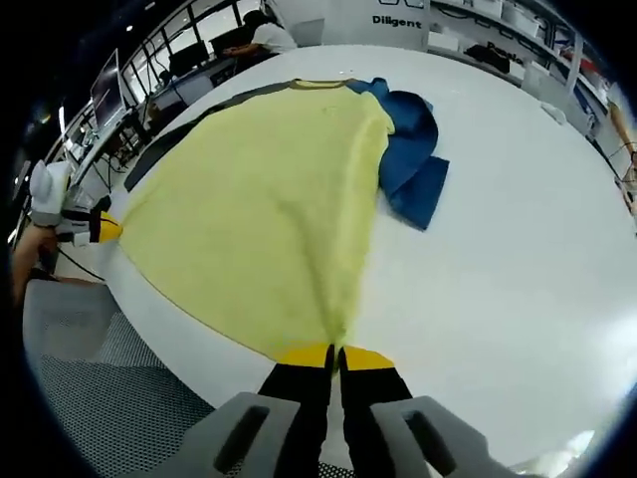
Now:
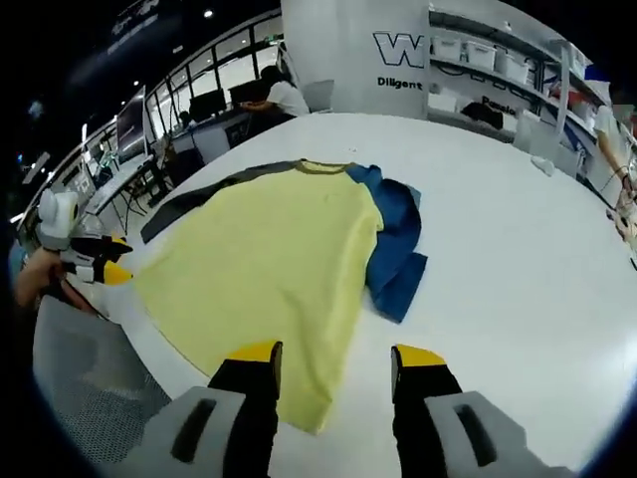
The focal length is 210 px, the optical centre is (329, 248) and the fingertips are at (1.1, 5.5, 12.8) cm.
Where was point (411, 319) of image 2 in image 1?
[437, 225]
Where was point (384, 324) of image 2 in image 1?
[406, 231]
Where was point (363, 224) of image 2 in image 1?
[371, 127]
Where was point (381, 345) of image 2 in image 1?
[405, 257]
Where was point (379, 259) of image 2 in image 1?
[393, 160]
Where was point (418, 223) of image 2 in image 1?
[435, 129]
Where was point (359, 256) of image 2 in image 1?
[369, 159]
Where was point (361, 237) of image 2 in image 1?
[370, 140]
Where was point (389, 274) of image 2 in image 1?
[405, 174]
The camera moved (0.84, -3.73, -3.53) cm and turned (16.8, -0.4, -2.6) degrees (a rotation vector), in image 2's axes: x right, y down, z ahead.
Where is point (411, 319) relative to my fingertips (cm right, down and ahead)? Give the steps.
In image 1: (437, 225)
Lens distortion: small
With the camera's turn undone = (437, 225) rotated by (-16.8, 0.4, 2.6) degrees = (440, 292)
Disparity in x = 440 - 411 = 29 px
Pixels from centre = 440 - 329 = 111 px
Depth = (focal length * move right - pixels from centre * move ahead) / disparity = (210 * 0.84 - 111 * (-3.53)) / 29 = (176.4 - (-391.83)) / 29 = 568.23 / 29 = 19.6 cm
Right of the camera ~ 8.5 cm
Down from the camera ~ 7.3 cm
From the fingertips = (right, down, depth) - fingertips = (8.5, 7.3, 19.6) - (1.1, 5.5, 12.8) = (7.4, 1.8, 6.8) cm
Between the fingers? no
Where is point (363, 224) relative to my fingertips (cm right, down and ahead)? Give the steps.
In image 1: (371, 127)
Lens distortion: too large to triangulate
Depth by eye ~ 25.7 cm
Right of the camera = (x - centre x) * depth / focal length = (363 - 329) * 25.7 / 210 = 4.2 cm
Down from the camera = (y - centre y) * depth / focal length = (224 - 248) * 25.7 / 210 = -2.9 cm
From the fingertips = (right, down, depth) - fingertips = (4.2, -2.9, 25.7) - (1.1, 5.5, 12.8) = (3.1, -8.4, 12.9) cm
Between the fingers? no
